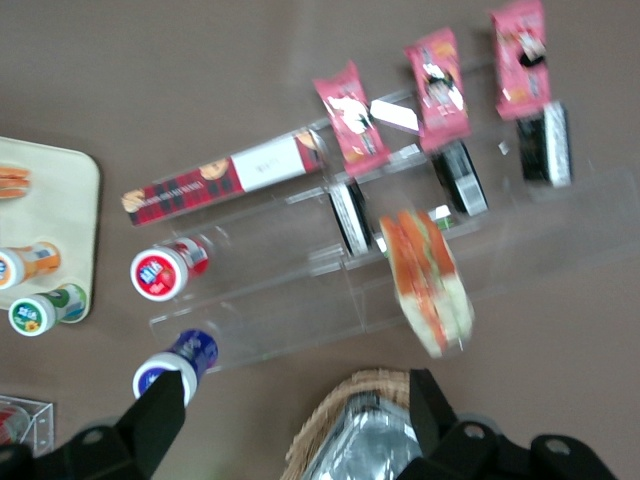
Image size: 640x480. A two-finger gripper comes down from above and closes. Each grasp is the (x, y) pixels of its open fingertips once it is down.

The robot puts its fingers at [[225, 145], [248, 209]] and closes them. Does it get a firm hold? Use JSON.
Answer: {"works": true}

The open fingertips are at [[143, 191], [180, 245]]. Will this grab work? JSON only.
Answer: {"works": false, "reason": "off_balance"}

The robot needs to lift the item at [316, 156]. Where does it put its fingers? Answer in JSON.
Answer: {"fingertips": [[218, 155], [235, 206]]}

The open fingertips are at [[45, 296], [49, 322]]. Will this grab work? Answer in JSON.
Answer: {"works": false, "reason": "too_narrow"}

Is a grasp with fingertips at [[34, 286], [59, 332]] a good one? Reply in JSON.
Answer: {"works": true}

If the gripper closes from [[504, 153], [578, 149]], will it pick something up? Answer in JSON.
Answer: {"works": true}

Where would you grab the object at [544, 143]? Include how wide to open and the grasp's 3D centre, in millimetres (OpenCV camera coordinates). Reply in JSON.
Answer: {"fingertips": [[508, 156], [574, 144]], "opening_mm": 67, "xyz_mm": [228, -95, 402]}

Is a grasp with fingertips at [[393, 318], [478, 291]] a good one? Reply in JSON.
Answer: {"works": true}

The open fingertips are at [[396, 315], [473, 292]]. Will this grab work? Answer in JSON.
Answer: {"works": true}

